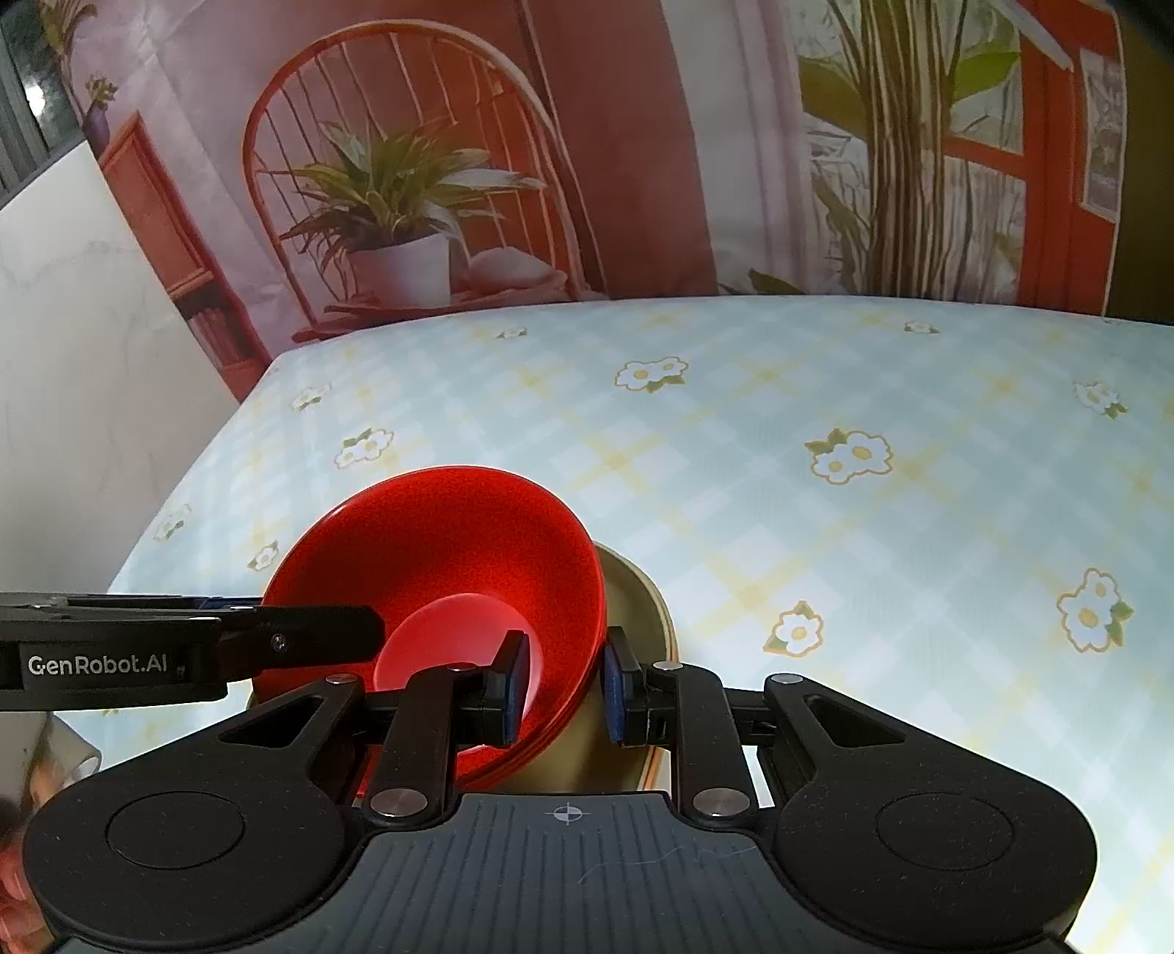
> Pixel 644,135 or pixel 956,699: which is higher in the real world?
pixel 644,135
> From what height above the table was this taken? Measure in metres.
0.197 m
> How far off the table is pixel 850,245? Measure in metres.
0.015 m
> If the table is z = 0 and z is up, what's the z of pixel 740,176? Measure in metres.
0.079 m
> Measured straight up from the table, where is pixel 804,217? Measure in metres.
0.040 m
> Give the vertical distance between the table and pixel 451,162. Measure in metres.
0.136 m
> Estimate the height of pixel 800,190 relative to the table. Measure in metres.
0.066 m
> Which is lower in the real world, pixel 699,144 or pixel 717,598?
pixel 717,598
